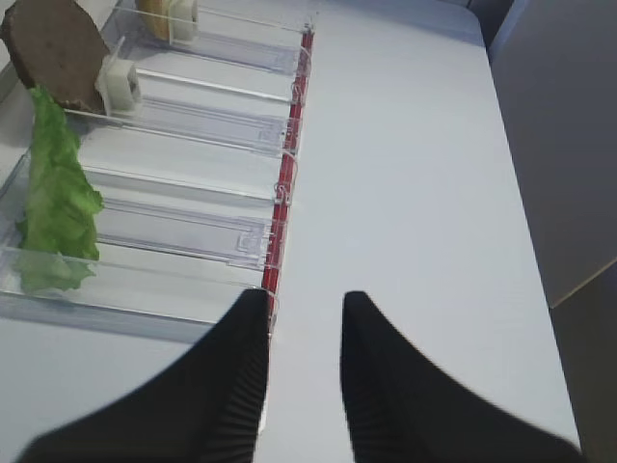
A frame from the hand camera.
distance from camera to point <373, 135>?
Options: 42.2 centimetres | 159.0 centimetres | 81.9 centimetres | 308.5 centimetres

42.2 centimetres

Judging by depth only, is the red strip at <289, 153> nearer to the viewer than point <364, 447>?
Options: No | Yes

No

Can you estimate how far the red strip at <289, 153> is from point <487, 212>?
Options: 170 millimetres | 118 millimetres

170 millimetres

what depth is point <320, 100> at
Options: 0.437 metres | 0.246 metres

0.437 metres

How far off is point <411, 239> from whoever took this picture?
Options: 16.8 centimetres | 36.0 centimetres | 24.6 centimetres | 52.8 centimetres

36.0 centimetres

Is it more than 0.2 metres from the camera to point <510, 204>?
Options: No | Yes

Yes

